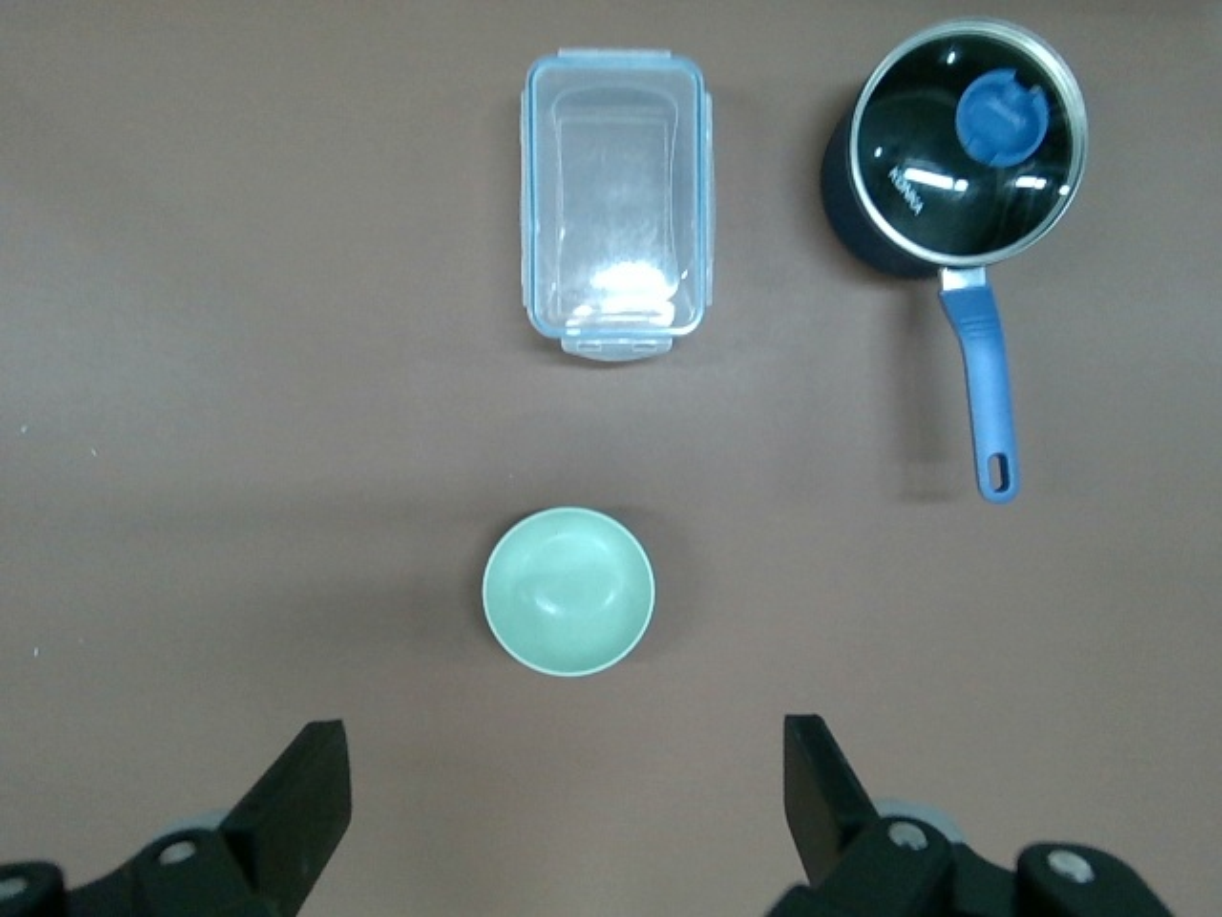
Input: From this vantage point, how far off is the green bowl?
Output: 61.3 centimetres
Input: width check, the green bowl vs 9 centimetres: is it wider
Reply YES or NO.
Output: YES
